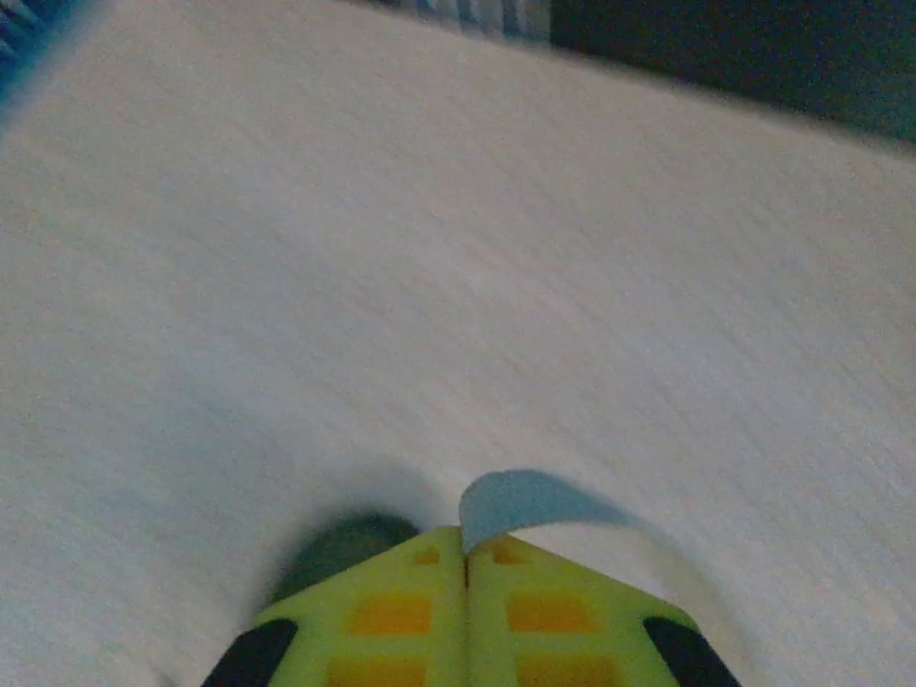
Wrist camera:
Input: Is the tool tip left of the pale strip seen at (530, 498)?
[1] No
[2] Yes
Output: [2]
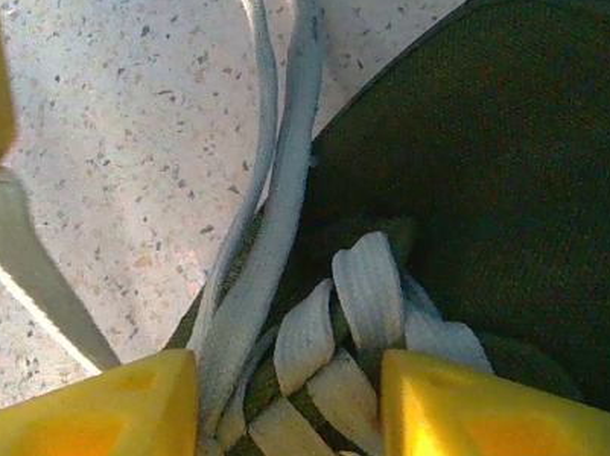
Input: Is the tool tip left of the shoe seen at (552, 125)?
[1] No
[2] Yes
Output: [2]
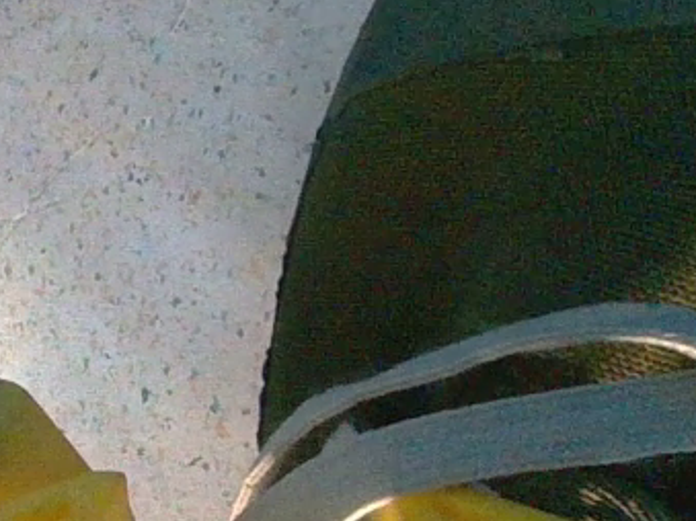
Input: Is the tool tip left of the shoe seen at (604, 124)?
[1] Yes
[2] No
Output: [1]
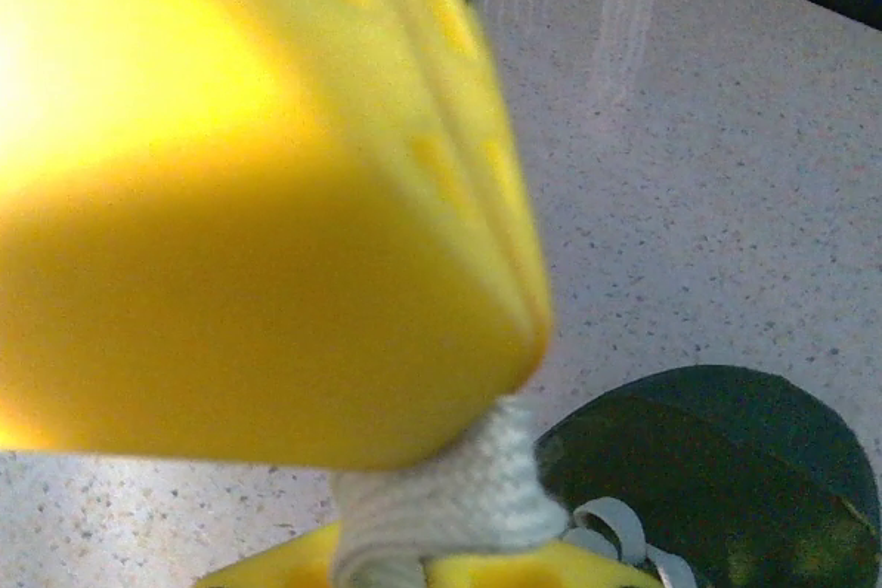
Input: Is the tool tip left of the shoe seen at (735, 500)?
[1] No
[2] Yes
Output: [2]
